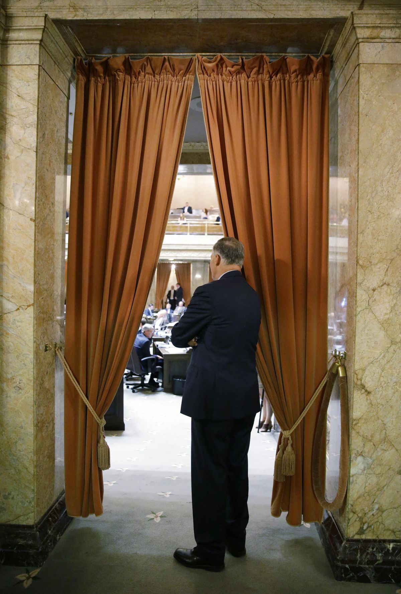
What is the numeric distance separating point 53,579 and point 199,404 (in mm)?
1165

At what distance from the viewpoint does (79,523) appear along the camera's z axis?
2.94 metres

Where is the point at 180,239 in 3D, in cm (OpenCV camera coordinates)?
(-78, -226, 1780)

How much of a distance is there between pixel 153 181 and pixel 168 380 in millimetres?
4961

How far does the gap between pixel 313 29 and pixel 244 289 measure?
1.55m

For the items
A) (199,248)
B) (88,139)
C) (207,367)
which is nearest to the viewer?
(207,367)

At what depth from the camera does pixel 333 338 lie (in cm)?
279

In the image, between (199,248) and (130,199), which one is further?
(199,248)

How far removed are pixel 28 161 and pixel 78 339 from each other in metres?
1.07

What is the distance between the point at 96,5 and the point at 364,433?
2761 millimetres

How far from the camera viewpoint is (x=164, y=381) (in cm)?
731

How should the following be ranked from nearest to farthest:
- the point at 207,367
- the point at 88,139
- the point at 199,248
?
the point at 207,367, the point at 88,139, the point at 199,248

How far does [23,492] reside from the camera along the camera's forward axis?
251 cm

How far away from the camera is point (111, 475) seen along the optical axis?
3754 mm

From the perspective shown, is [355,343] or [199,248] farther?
[199,248]

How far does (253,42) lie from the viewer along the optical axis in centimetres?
276

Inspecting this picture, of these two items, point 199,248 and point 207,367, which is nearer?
point 207,367

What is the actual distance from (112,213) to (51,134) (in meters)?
0.58

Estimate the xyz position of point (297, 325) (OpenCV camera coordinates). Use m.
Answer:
(0.58, 0.17, 2.73)

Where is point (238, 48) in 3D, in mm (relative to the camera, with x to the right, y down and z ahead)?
(235, -1552, 2842)

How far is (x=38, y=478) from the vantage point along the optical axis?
2551mm

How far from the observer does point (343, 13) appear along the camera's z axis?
2438 mm

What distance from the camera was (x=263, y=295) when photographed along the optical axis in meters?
2.73
